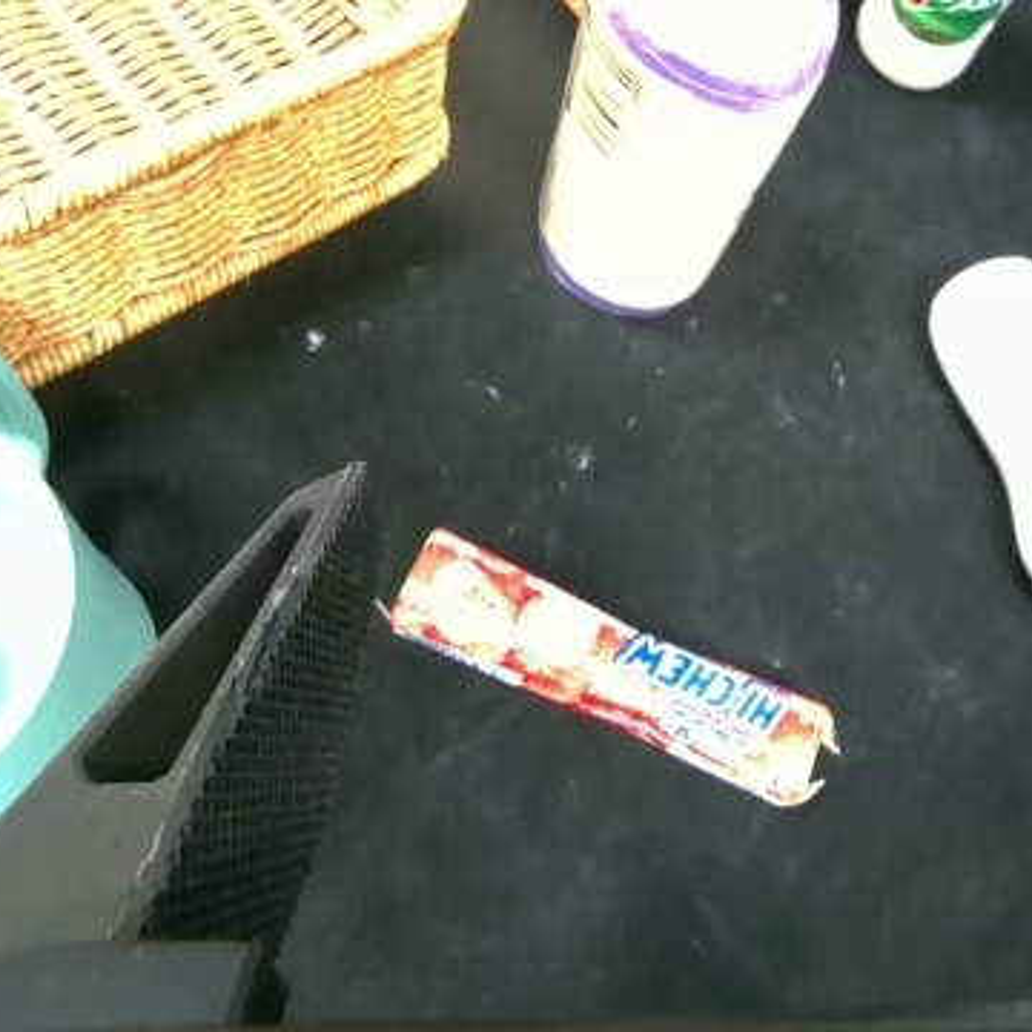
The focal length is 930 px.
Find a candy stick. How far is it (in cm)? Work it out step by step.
Location: (606, 666)
Opposite edges: (408, 576), (814, 763)
Size in the image = sqrt((814 - 408)^2 + (763 - 576)^2) = 447 px
Physical size: about 12.4 cm
Depth = focal length * physical size / size in the image = 930 * 12.4 / 447 = 25.8 cm
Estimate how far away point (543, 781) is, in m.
0.26
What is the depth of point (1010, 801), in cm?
28.9
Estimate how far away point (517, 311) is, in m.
0.30
